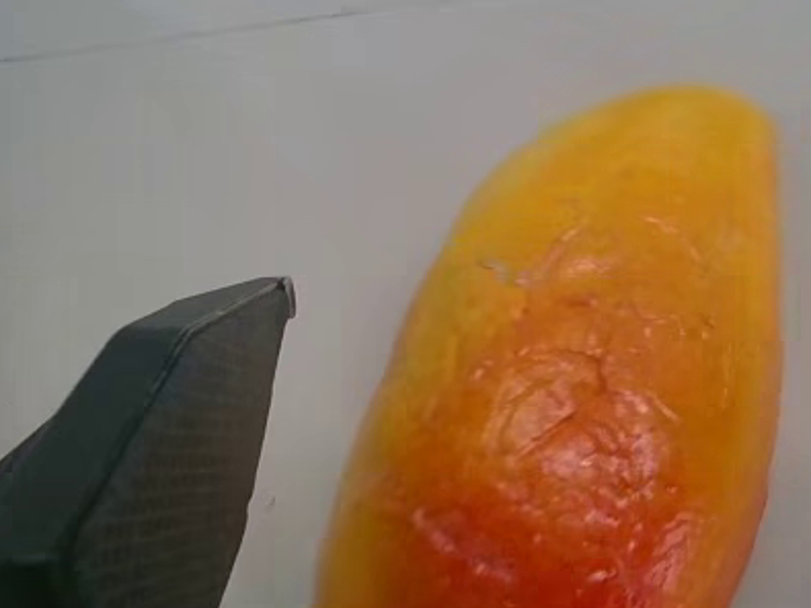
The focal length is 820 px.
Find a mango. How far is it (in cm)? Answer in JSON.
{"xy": [549, 508], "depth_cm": 8.9}
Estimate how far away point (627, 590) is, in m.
0.09
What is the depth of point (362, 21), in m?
0.21
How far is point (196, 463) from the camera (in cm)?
7.2
